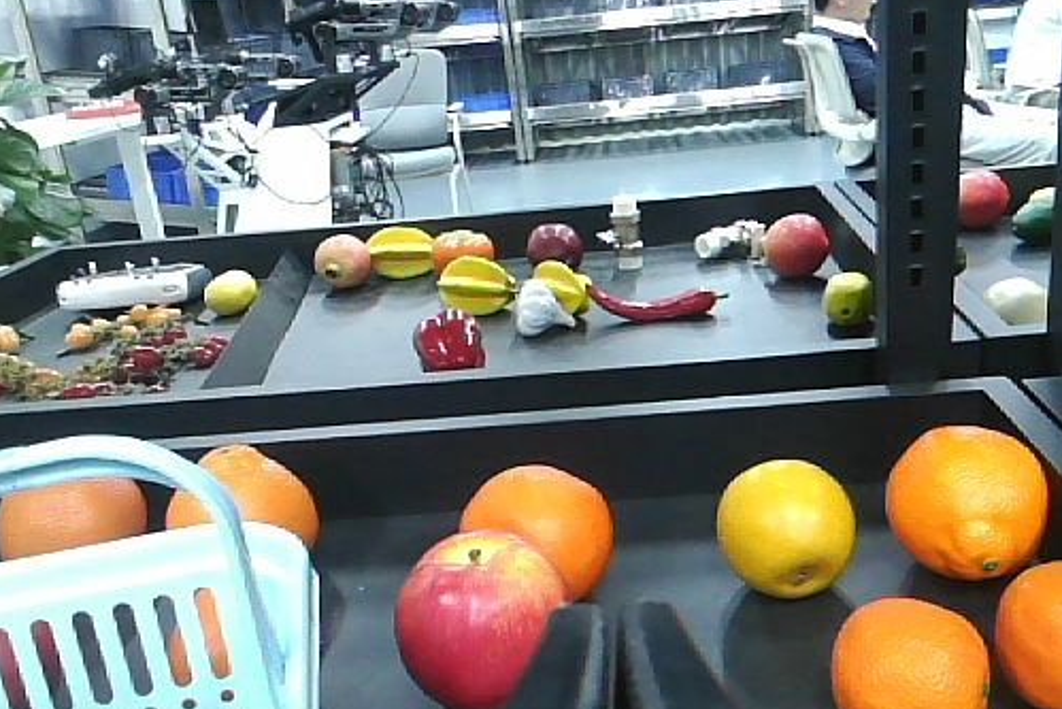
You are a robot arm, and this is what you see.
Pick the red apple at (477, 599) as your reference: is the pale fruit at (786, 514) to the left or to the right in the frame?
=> Right.
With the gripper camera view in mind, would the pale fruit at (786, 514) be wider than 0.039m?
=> Yes.
